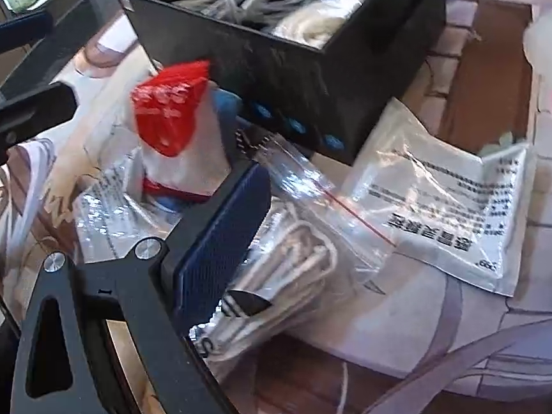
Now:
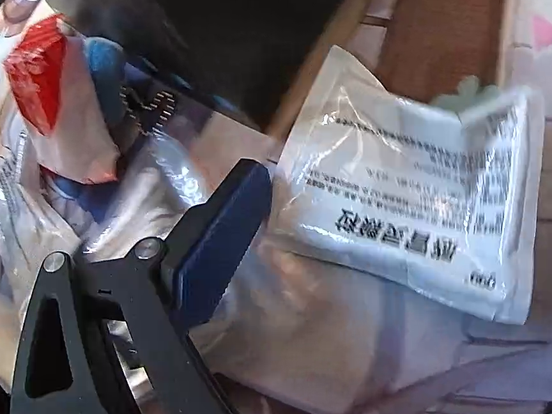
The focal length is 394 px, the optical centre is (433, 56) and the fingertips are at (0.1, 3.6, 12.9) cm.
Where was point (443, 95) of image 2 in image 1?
[487, 144]
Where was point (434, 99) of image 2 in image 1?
[482, 147]
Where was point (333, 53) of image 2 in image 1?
[391, 104]
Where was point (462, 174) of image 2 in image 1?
[479, 196]
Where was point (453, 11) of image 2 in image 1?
[493, 87]
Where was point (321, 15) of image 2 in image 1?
[399, 87]
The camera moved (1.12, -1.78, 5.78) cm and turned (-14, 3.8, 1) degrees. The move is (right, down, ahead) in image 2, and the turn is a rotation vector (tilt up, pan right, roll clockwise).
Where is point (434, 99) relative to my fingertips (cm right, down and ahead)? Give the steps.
Same point in image 1: (482, 147)
Lens distortion: small
Without the rotation = (482, 147) rotated by (14, -3.8, -1) degrees = (455, 48)
Parallax in y = 48 - 99 = -51 px
Pixels from centre = 48 - 56 = -8 px
Depth = (focal length × move down - pixels from centre × move ahead) / parallax = (394 × (-1.78) - (-8) × 5.78) / (-51) = (-701.32 - (-46.24)) / (-51) = -655.08 / (-51) = 12.8 cm
Right of the camera = (x - centre x) × depth / focal length = (434 - 433) × 12.8 / 394 = 0.0 cm
Down from the camera = (y - centre y) × depth / focal length = (99 - 56) × 12.8 / 394 = 1.4 cm
Offset = (right, down, depth) - fingertips = (0.0, 1.4, 12.8) - (0.1, 3.6, 12.9) = (-0.1, -2.2, -0.1) cm
If I closed now, would that point be between the fingertips? no
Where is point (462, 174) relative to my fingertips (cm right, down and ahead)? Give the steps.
Same point in image 1: (479, 196)
Lens distortion: small
Without the rotation = (479, 196) rotated by (14, -3.8, -1) degrees = (452, 93)
Parallax in y = 93 - 174 = -81 px
Pixels from centre = 93 - 56 = 37 px
Depth = (focal length × move down - pixels from centre × move ahead) / parallax = (394 × (-1.78) - 37 × 5.78) / (-81) = (-701.32 - 213.86) / (-81) = -915.18 / (-81) = 11.3 cm
Right of the camera = (x - centre x) × depth / focal length = (462 - 433) × 11.3 / 394 = 0.8 cm
Down from the camera = (y - centre y) × depth / focal length = (174 - 56) × 11.3 / 394 = 3.4 cm
Offset = (right, down, depth) - fingertips = (0.8, 3.4, 11.3) - (0.1, 3.6, 12.9) = (0.7, -0.2, -1.6) cm
If I closed now, would that point be between the fingertips? yes
